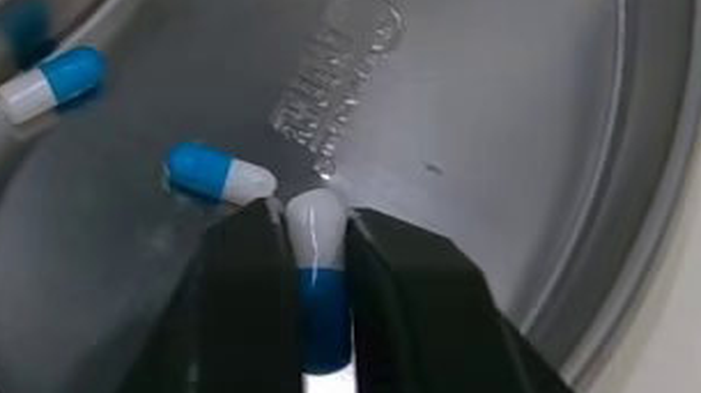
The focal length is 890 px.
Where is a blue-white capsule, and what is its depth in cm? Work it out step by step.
Location: (318, 212)
Edge pixels: (315, 192), (322, 373)
Span in pixels = sqrt((322 - 315)**2 + (373 - 192)**2) = 181 px
Real span ~ 2.0 cm
Depth = focal length * real span / span in pixels = 890 * 2.0 / 181 = 9.8 cm
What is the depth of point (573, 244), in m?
0.150
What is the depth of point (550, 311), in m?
0.146
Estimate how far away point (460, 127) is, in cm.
17.0
